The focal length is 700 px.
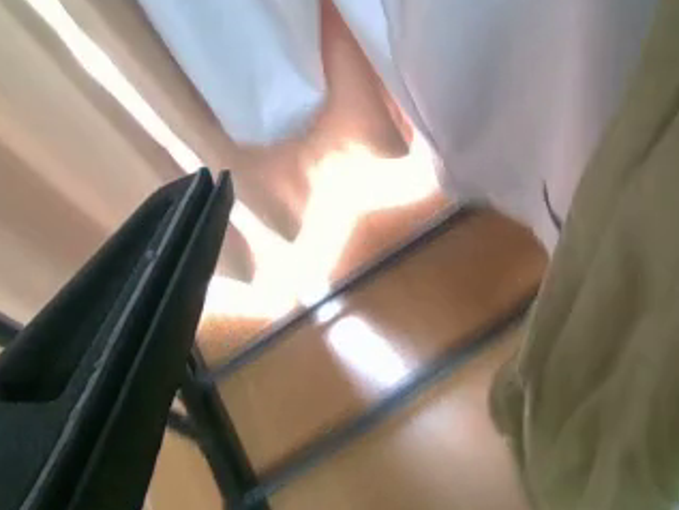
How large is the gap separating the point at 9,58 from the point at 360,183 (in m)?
0.471

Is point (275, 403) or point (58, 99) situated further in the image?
point (275, 403)

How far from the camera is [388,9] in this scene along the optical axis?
50.7cm

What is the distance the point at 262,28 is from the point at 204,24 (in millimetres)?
49

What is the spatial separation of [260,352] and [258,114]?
0.326m

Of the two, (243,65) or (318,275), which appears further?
(318,275)

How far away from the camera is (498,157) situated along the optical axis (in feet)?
1.916

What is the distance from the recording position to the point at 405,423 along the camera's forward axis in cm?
81.5

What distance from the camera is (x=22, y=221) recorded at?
70.8 centimetres

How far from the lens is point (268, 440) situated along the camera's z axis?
2.751 feet

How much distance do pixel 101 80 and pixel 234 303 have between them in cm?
38.0

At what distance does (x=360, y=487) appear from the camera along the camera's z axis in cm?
80.1

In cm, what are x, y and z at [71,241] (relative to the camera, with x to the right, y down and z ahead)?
(-27.5, -1.6, 76.6)

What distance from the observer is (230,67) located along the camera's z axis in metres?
0.644

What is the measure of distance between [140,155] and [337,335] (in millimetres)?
329

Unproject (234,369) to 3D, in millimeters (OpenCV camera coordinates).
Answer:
(-126, 140, 893)

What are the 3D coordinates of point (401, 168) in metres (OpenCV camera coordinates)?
(0.086, -0.118, 0.926)

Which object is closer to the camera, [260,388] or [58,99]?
[58,99]

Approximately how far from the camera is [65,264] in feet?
2.542

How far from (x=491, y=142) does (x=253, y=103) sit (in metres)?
0.247

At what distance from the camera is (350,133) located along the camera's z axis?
85.3 cm
